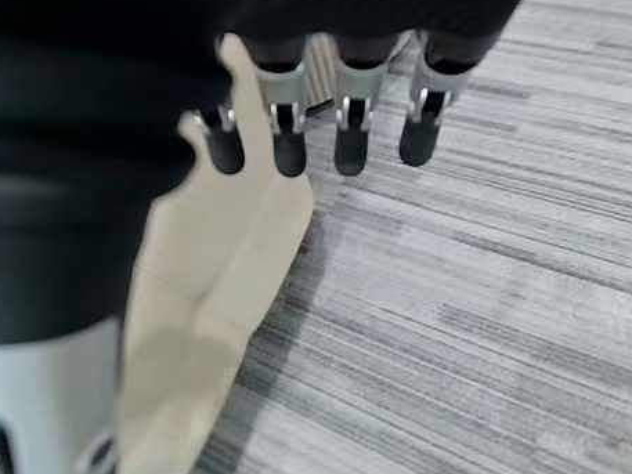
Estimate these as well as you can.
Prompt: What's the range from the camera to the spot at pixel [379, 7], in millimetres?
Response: Roughly 75 mm.

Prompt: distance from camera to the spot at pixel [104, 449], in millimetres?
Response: 70 mm or so.

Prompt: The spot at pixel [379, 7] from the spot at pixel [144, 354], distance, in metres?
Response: Around 0.407 m.

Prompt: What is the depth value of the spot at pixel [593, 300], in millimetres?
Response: Roughly 542 mm.

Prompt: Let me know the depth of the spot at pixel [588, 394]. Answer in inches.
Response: Its depth is about 19.9 in.

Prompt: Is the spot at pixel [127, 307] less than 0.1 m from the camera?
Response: Yes.

